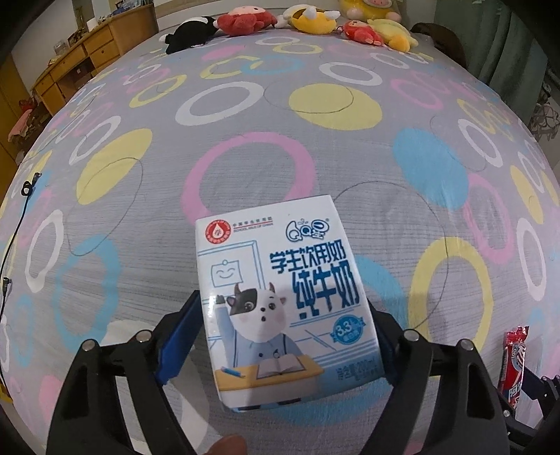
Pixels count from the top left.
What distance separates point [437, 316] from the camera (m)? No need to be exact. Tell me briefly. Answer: It's 0.11 m away.
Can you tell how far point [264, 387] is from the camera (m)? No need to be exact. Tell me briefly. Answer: About 0.06 m from the camera.
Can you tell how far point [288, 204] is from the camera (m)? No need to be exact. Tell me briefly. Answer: Approximately 0.09 m.
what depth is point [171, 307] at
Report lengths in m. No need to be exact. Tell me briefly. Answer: Depth: 0.11 m.
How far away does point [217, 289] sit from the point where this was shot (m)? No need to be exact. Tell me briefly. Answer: 0.08 m.
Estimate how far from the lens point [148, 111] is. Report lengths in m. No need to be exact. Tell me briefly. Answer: It's 0.22 m away.
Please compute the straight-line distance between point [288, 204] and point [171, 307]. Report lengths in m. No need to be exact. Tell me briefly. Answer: I get 0.09 m.
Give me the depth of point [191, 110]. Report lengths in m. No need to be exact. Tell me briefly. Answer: Estimated at 0.21 m.
